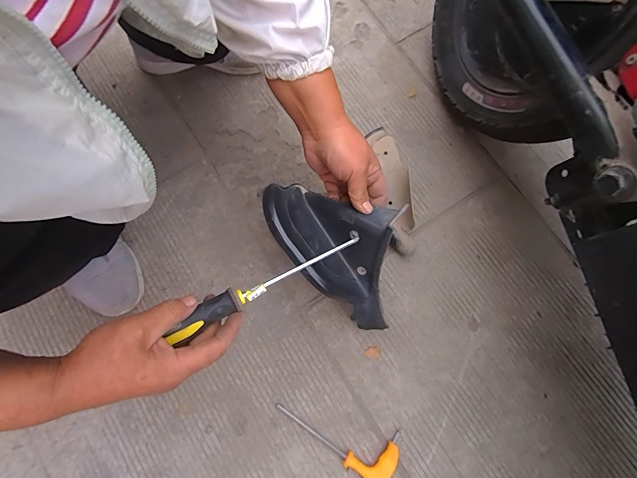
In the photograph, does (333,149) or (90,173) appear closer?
(90,173)

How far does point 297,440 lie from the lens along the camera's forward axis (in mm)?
474

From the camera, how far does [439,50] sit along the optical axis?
57.9cm

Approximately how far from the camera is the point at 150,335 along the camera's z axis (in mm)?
285

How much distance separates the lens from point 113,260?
1.599 feet

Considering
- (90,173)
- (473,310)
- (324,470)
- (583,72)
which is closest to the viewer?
(90,173)

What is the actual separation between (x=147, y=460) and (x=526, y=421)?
533 millimetres

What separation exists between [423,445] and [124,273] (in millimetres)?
491

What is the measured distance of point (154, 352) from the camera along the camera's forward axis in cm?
28.2

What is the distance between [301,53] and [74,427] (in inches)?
22.20

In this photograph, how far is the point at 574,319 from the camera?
0.52 meters

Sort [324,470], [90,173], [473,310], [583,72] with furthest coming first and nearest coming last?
[473,310]
[324,470]
[583,72]
[90,173]

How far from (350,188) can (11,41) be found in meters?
0.30

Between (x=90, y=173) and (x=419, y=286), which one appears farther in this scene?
(x=419, y=286)

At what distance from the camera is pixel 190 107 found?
60.2 centimetres

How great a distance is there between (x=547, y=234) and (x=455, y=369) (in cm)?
26.8

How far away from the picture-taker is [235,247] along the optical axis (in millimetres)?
539

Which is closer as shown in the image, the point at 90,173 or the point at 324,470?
the point at 90,173

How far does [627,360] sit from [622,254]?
0.326 feet

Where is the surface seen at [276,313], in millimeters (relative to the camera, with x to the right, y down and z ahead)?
(-64, 114, 515)

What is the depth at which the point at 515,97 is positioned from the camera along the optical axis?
1.558 feet

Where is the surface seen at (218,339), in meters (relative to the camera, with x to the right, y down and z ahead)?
(-0.094, 0.094, 0.317)

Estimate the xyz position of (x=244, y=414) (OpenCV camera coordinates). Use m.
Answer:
(-0.105, 0.249, 0.480)
